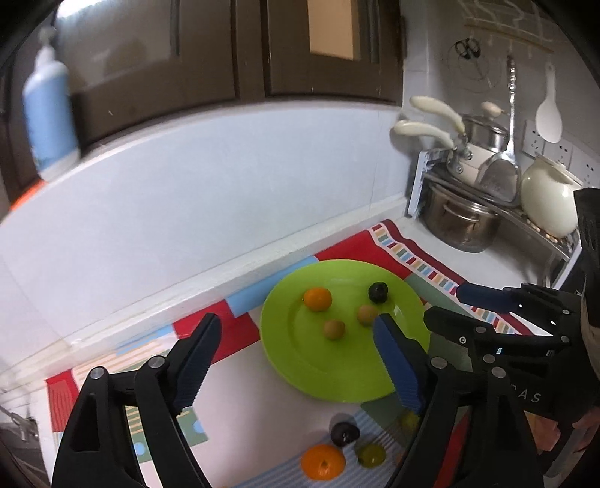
How far away from the viewer does pixel column 260, row 73 sit? (Unit: cm) Roughly is fine. Leave out the unit. Answer: 24
Estimate the true distance between pixel column 155, row 252 and pixel column 315, row 195. (Unit: cm) Roughly is fine. Leave out the unit. Answer: 24
In the actual world, pixel column 362, row 114 is how far from pixel column 305, row 170? (Unit: cm) Roughly is fine. Leave out the unit. Answer: 14
Depth of pixel column 155, row 252 from the viewer? (Unit: cm) Roughly is fine. Leave out the unit. Answer: 23
